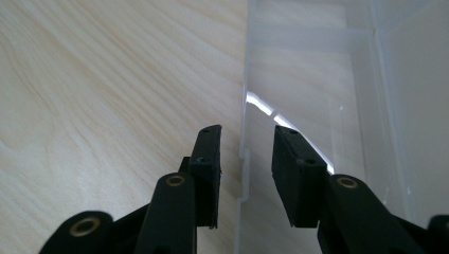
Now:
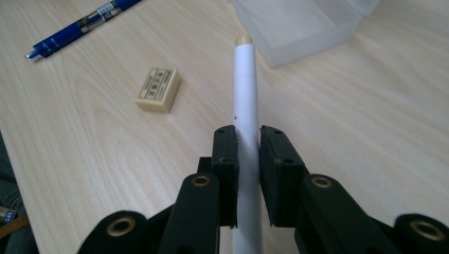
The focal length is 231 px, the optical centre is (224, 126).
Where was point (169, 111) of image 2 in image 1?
out of view
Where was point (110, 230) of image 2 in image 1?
on the gripper
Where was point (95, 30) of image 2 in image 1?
out of view
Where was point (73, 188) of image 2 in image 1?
out of view
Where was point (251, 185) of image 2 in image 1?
moved
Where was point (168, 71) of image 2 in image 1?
out of view
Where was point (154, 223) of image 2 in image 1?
on the gripper
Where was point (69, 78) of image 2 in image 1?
out of view
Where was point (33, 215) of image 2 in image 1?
out of view
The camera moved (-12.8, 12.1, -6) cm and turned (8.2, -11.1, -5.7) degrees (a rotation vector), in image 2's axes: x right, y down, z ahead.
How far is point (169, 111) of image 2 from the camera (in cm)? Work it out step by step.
In image 1: out of view, so can't triangulate
Depth ≈ 16.9 cm
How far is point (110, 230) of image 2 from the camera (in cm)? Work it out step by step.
In image 1: it moves with the camera, so can't triangulate
Depth ≈ 5.3 cm
